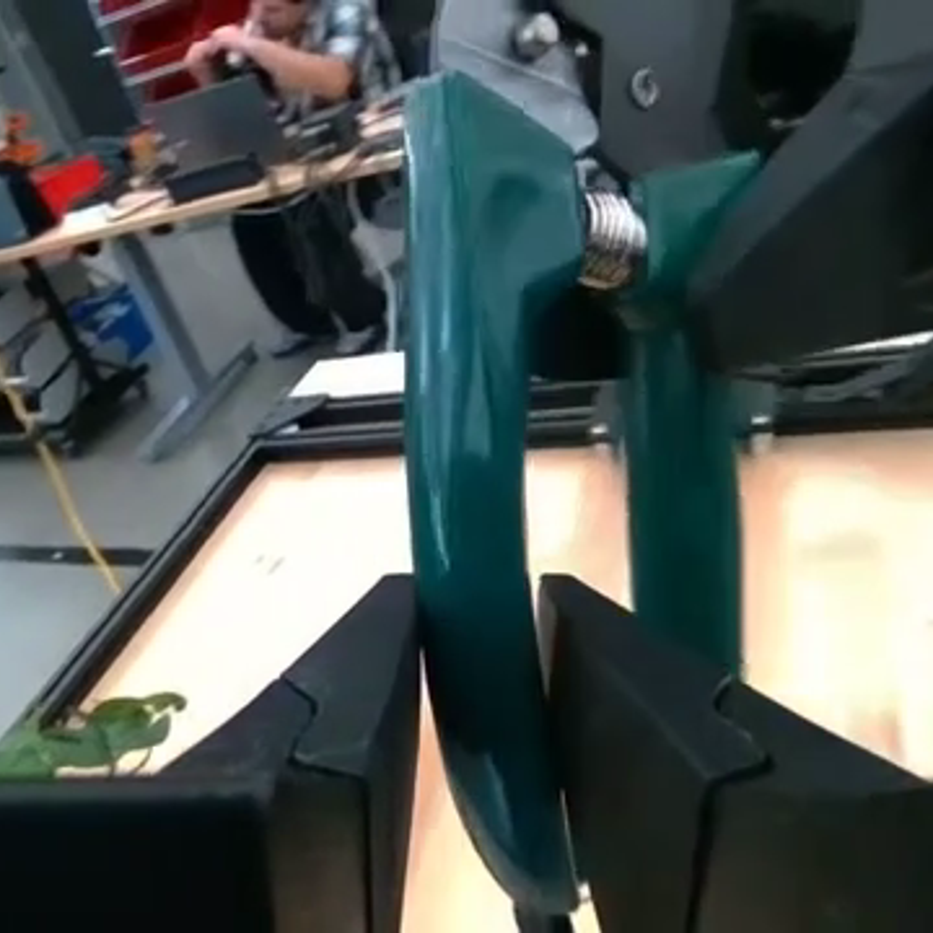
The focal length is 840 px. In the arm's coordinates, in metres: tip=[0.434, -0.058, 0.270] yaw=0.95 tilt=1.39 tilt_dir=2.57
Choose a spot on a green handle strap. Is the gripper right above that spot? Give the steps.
Green handle strap: pixel (493, 234)
Spot straight below the gripper: (484, 621)
Offset right in the picture ≈ 0.012 m
Offset up in the picture ≈ 0.012 m
Picture right, in the arm's axes = (cos(yaw), sin(yaw)) = (cos(0.95), sin(0.95)) = (0.582, 0.813)
Picture up, in the arm's axes = (-sin(yaw), cos(yaw)) = (-0.813, 0.582)
Move = offset right * picture right + offset up * picture up = 0.012 * (0.582, 0.813) + 0.012 * (-0.813, 0.582) = (-0.003, 0.017) m
Goal = tip + move = (0.434, -0.058) + (-0.003, 0.017) = (0.431, -0.041) m
Length of the move = sqrt((-0.003)^2 + 0.017^2) = 0.017 m
Lined up (within 0.02 m)? 0.017 < 0.02, so yes
